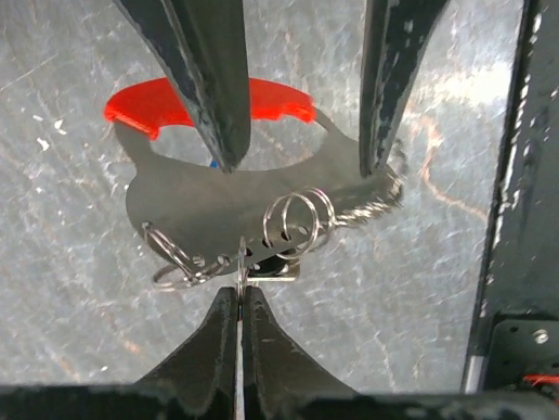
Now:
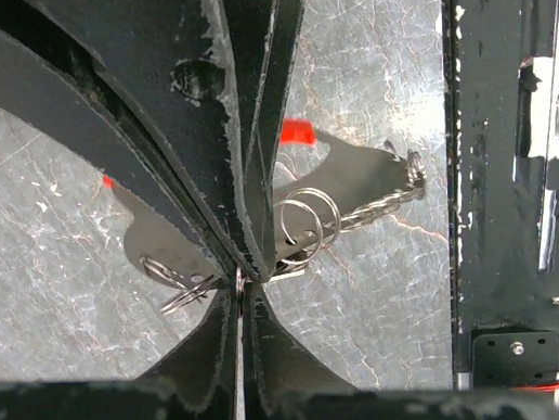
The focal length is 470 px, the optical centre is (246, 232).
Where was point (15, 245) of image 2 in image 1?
[9, 186]
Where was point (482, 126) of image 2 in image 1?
[549, 96]
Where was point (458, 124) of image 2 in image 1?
[524, 91]
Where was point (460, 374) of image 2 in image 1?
[475, 358]
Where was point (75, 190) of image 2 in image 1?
[82, 129]
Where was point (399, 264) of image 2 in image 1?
[430, 239]
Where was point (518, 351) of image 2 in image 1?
[540, 339]
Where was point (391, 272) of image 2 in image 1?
[420, 248]
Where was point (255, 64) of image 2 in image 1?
moved
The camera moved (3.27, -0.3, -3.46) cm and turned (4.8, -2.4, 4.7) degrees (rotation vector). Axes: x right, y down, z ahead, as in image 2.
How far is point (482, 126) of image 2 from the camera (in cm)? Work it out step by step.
In image 1: (549, 96)
Lens distortion: small
With the camera's turn undone = (549, 96) rotated by (-4.8, 2.4, -4.7) degrees = (559, 110)
Shift in x = 559 − 482 = 77 px
Pixels from centre = 559 − 246 = 313 px
Depth = (focal length × move right − pixels from centre × move ahead) / shift = (470 × 3.27 − 313 × (-3.46)) / 77 = (1536.9 − (-1082.98)) / 77 = 2619.88 / 77 = 34.0 cm
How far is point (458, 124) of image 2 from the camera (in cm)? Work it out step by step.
In image 1: (524, 91)
Lens distortion: small
With the camera's turn undone = (524, 91) rotated by (-4.8, 2.4, -4.7) degrees = (533, 107)
Shift in x = 533 − 458 = 75 px
Pixels from centre = 533 − 246 = 287 px
Depth = (focal length × move right − pixels from centre × move ahead) / shift = (470 × 3.27 − 287 × (-3.46)) / 75 = (1536.9 − (-993.02)) / 75 = 2529.92 / 75 = 33.7 cm
